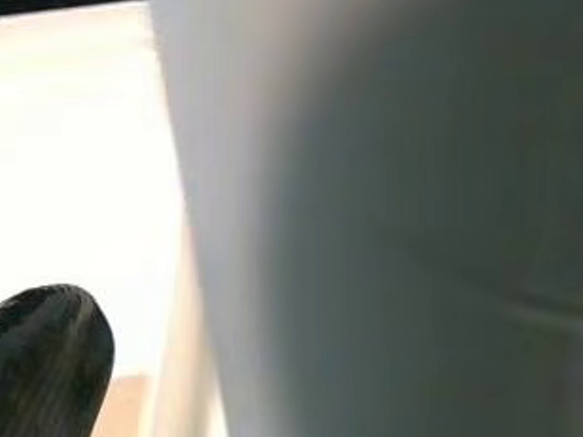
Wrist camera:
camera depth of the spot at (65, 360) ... 82mm
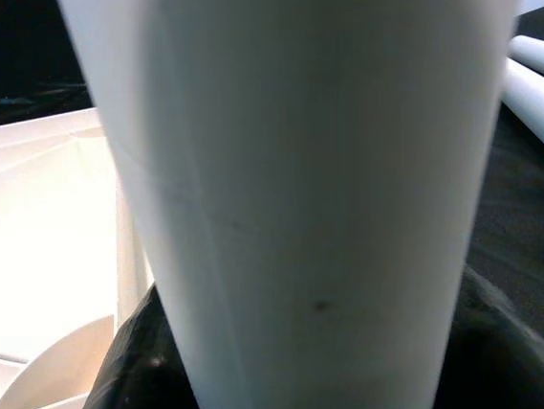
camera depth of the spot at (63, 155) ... 293mm
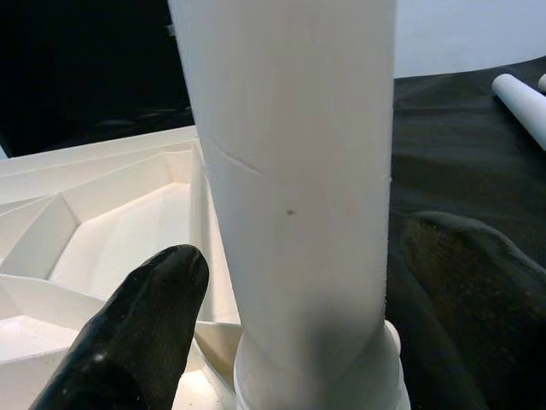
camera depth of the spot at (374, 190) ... 65mm
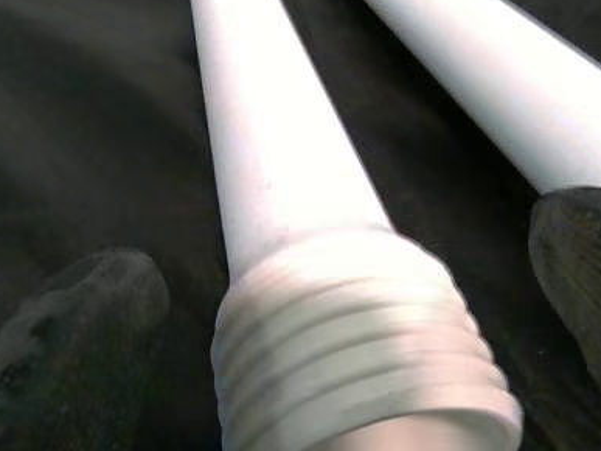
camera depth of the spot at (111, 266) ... 92mm
